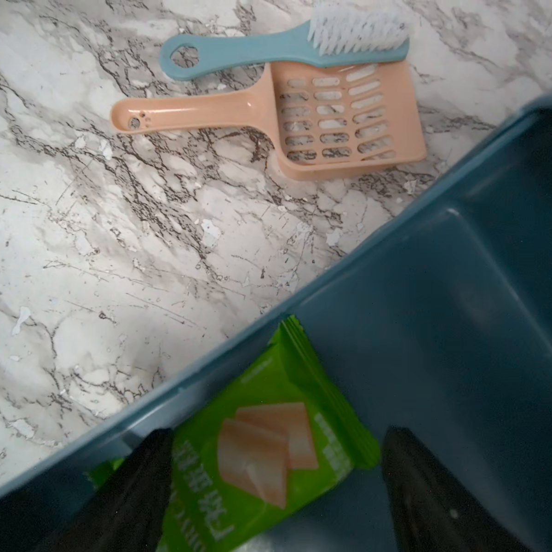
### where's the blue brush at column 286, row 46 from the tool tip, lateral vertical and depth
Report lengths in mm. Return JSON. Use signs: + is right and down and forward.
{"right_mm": 8, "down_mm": -122, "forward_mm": 178}

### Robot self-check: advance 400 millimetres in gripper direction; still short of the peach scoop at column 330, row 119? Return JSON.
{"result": false}

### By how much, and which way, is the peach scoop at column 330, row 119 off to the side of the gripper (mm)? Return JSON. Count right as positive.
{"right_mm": 40}

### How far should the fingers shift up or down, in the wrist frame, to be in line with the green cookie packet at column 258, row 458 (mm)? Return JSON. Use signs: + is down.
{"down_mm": 4}

